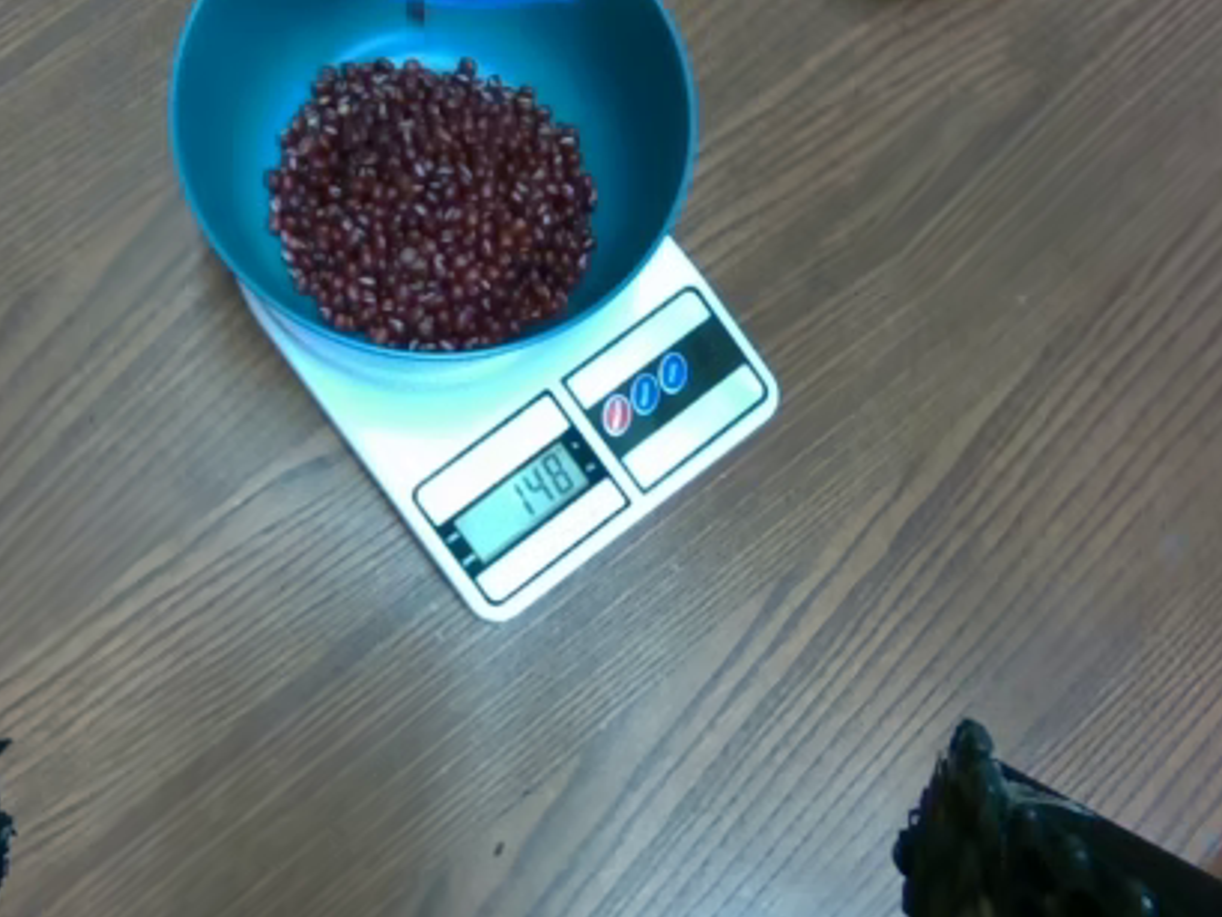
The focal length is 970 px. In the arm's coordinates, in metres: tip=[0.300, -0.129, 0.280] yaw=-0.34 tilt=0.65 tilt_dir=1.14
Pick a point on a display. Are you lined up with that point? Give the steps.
Display: at (542, 485)
Where the gripper would land, going straight down: (424, 679)
Error right in the picture ≈ 0.044 m
Error up in the picture ≈ 0.074 m
Picture right, in the arm's axes = (cos(yaw), sin(yaw)) = (cos(-0.34), sin(-0.34)) = (0.943, -0.333)
Picture up, in the arm's axes = (-sin(yaw), cos(yaw)) = (0.333, 0.943)
Move = error right · picture right + error up · picture up = 0.044 · (0.943, -0.333) + 0.074 · (0.333, 0.943) = (0.066, 0.055) m
New position = tip + move = (0.300, -0.129) + (0.066, 0.055) = (0.366, -0.074) m
Length of the move = √(0.066² + 0.055²) = 0.086 m
Lined up (within 0.02 m)? 0.086 ≥ 0.02, so no
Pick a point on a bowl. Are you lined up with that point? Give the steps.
Bowl: at (282, 22)
Where the gripper would land, going straight down: (424, 679)
Error right in the picture ≈ -0.055 m
Error up in the picture ≈ 0.229 m
Picture right, in the arm's axes = (cos(yaw), sin(yaw)) = (cos(-0.34), sin(-0.34)) = (0.943, -0.333)
Picture up, in the arm's axes = (-sin(yaw), cos(yaw)) = (0.333, 0.943)
Move = error right · picture right + error up · picture up = -0.055 · (0.943, -0.333) + 0.229 · (0.333, 0.943) = (0.024, 0.234) m
New position = tip + move = (0.300, -0.129) + (0.024, 0.234) = (0.324, 0.105) m
Length of the move = √(0.024² + 0.234²) = 0.235 m
Lined up (within 0.02 m)? 0.235 ≥ 0.02, so no
